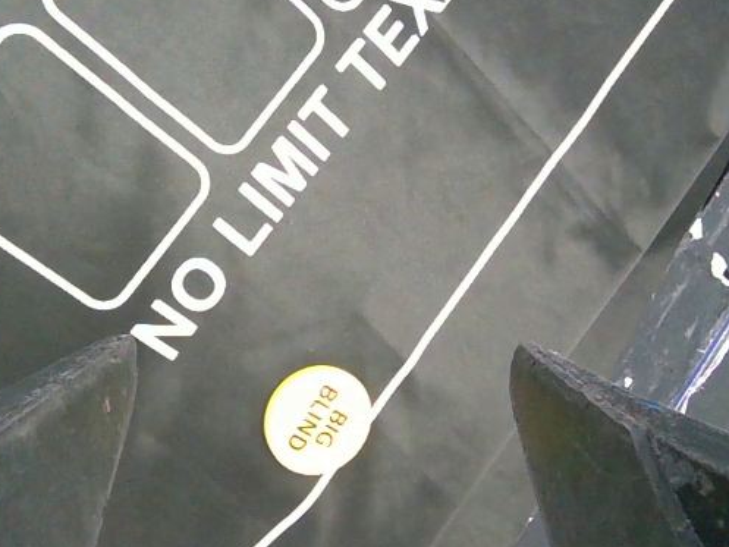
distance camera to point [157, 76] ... 24.2 cm
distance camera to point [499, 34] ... 30.2 cm
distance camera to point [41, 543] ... 9.9 cm
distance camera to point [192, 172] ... 25.2 cm
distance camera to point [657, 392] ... 37.9 cm
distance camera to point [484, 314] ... 32.0 cm
